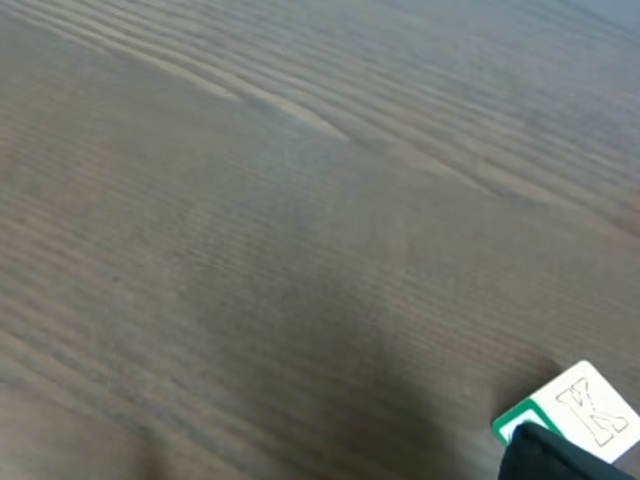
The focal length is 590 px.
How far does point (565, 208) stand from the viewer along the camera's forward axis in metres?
0.32

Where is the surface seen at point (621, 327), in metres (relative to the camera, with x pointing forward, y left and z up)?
(0.281, -0.131, -0.039)

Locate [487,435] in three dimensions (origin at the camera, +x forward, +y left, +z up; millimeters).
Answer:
(231, -62, -73)

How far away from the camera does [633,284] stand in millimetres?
300

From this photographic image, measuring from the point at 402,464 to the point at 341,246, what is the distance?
96 millimetres

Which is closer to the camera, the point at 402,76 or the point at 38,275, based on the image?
the point at 38,275

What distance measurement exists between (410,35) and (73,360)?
29.3cm

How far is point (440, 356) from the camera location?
0.25m

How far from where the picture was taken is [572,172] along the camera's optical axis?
1.118ft

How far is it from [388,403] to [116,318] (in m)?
0.11

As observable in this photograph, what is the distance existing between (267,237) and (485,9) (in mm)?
268

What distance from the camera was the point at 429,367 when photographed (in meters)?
0.24

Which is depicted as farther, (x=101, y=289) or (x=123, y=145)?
(x=123, y=145)

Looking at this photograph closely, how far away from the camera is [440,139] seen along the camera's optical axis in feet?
1.08

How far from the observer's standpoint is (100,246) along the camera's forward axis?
234 millimetres

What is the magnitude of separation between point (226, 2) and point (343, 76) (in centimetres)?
9.1

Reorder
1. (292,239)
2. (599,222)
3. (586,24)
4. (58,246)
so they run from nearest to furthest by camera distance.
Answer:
(58,246)
(292,239)
(599,222)
(586,24)

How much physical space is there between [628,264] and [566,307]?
0.166 feet

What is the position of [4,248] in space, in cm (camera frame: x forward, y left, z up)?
(22.1, 12.8, -0.3)

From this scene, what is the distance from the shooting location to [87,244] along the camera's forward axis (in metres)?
0.23

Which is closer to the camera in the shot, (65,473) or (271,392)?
(65,473)

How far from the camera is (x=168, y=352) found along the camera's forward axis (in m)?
0.21

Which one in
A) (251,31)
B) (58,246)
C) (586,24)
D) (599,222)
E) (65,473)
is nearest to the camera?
(65,473)
